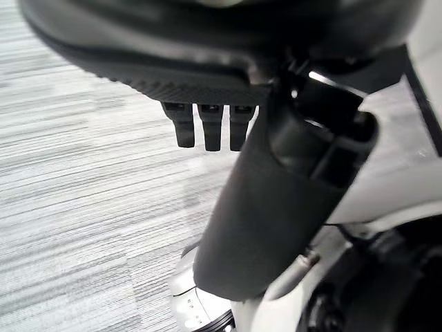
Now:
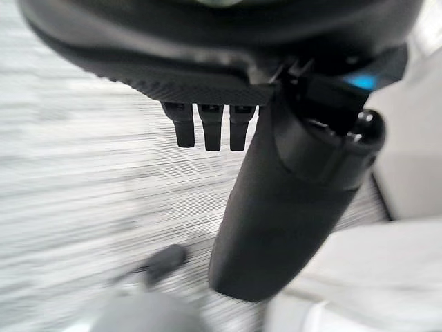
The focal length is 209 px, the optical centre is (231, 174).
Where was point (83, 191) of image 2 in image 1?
[148, 172]
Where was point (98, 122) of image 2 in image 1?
[150, 106]
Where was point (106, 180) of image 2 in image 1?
[166, 161]
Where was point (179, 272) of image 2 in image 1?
hidden
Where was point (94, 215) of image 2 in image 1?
[162, 193]
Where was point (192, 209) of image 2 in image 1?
hidden
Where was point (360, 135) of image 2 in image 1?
on the gripper
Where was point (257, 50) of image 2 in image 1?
on the gripper
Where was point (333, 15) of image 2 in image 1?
on the gripper
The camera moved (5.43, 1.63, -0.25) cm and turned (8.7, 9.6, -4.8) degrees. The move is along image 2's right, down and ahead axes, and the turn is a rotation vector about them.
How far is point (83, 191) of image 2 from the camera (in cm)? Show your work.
Same point in image 1: (148, 172)
Lens distortion: small
With the camera's turn undone = (148, 172) rotated by (-8.7, -9.6, 4.8) degrees = (102, 196)
Parallax in x = 102 - 83 = 19 px
Pixels from centre = 102 - 231 = -129 px
Depth = (focal length · move right - pixels from centre · move ahead) / parallax = (209 · 5.43 - (-129) · (-0.25)) / 19 = (1134.87 - 32.25) / 19 = 1102.62 / 19 = 58.0 cm
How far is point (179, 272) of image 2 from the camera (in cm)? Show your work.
Same point in image 1: hidden, so can't triangulate
Depth by eye ≈ 57.9 cm
